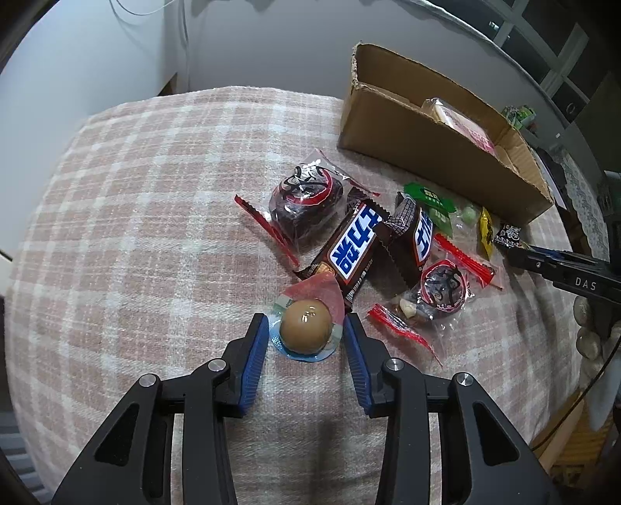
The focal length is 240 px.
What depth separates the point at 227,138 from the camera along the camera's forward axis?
0.570 feet

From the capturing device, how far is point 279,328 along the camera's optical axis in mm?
123

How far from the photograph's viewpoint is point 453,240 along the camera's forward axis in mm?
173

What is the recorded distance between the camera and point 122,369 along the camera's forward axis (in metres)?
0.096

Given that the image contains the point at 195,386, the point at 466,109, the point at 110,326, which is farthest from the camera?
the point at 466,109

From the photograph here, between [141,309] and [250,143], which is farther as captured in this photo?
[250,143]

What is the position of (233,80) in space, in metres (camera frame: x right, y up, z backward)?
(-0.206, 0.502, -0.512)

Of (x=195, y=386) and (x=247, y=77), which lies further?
(x=247, y=77)

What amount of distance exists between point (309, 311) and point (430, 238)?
0.089 metres

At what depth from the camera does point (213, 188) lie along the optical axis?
0.504 feet

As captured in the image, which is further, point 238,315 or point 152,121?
point 152,121

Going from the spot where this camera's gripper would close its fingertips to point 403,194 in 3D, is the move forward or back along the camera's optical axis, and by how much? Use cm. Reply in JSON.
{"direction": "forward", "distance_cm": 3.4}

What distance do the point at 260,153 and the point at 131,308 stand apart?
0.473 feet

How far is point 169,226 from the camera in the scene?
0.450 feet

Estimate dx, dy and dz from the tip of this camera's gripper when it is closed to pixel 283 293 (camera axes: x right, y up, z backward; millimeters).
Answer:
(-12, 15, -1)

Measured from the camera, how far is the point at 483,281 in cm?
13.4

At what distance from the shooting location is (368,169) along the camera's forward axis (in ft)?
0.605

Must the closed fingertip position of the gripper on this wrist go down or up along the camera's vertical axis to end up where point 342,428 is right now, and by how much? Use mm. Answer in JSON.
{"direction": "down", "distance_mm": 58}

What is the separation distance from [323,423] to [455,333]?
0.353ft

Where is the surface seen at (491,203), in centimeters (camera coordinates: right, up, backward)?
(19.1, 5.7, -18.7)

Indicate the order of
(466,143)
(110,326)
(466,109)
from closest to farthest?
(110,326) < (466,143) < (466,109)

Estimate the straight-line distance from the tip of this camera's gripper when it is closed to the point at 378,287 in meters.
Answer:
0.050

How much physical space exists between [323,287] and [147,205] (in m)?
0.134

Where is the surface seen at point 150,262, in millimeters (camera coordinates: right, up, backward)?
(-96, -2, -126)

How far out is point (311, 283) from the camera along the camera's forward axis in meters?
0.126

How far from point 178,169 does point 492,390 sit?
0.989 feet

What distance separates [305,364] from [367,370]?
52 mm
